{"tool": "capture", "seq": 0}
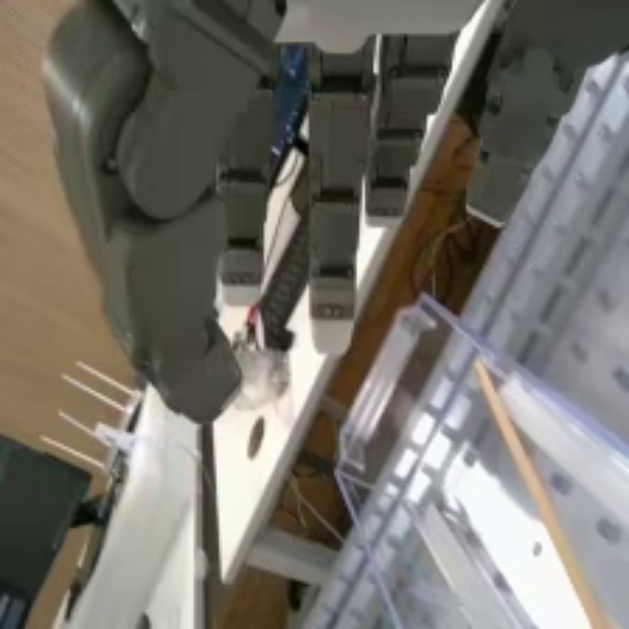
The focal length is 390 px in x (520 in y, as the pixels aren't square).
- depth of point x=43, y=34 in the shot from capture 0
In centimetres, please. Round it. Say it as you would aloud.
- one hundred ninety-eight centimetres
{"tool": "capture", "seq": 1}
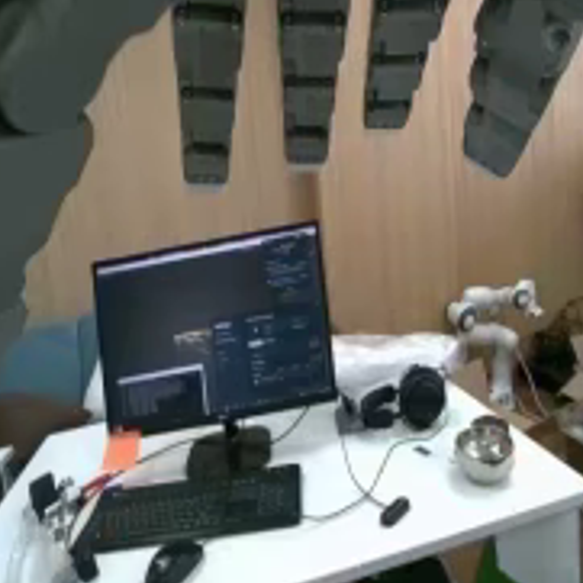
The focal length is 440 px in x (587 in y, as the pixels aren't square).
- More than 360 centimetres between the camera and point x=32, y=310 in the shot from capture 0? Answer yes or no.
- no
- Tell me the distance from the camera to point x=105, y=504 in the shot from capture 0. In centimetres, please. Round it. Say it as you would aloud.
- ninety-eight centimetres
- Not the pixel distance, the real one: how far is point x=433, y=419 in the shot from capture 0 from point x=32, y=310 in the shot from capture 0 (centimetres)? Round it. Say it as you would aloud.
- two hundred seventy-one centimetres
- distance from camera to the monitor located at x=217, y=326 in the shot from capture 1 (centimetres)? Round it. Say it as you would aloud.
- one hundred two centimetres
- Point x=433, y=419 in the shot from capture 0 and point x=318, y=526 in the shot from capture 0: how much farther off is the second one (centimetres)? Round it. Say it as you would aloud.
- one hundred forty centimetres
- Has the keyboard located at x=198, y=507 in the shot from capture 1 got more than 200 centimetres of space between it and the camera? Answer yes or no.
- no
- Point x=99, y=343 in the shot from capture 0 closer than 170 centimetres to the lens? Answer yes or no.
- no
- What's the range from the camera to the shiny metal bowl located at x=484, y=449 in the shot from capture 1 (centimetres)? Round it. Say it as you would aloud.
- eighty-six centimetres
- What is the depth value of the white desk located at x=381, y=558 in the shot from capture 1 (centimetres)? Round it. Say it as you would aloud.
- seventy-three centimetres
